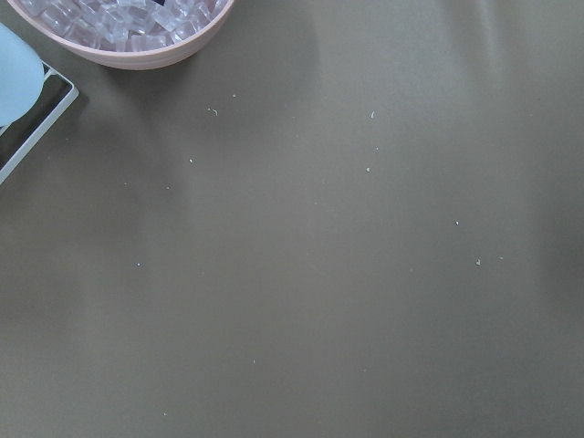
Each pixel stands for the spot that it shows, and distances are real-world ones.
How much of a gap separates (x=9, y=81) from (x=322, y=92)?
27.7cm

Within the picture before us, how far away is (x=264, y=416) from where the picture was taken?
40.4 cm

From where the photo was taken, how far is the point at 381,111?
0.454 metres

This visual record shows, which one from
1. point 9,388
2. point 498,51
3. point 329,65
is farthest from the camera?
point 498,51

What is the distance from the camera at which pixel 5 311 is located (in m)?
0.372

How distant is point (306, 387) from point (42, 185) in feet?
1.022

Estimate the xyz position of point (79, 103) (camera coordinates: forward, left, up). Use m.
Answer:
(0.400, 0.200, 0.111)

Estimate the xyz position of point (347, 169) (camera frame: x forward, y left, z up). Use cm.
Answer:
(44.1, -5.7, 5.4)

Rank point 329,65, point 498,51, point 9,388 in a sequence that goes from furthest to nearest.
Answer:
point 498,51 → point 329,65 → point 9,388

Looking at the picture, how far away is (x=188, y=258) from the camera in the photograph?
405 millimetres

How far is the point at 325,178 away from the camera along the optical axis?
43.6 centimetres

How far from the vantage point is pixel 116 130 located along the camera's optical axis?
0.403m

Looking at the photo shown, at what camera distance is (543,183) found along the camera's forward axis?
48.2 centimetres

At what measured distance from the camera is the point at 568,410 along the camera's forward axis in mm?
463

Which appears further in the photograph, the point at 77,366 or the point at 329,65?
the point at 329,65

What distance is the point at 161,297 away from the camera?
0.397m

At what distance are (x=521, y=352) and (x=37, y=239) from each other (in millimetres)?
500

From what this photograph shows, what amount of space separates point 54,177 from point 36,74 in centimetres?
10.9

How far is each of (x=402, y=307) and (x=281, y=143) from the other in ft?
0.687

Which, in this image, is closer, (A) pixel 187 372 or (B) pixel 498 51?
(A) pixel 187 372

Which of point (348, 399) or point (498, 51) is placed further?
point (498, 51)

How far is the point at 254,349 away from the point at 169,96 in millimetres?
260

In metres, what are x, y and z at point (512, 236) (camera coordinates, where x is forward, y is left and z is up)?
(0.469, -0.243, -0.017)
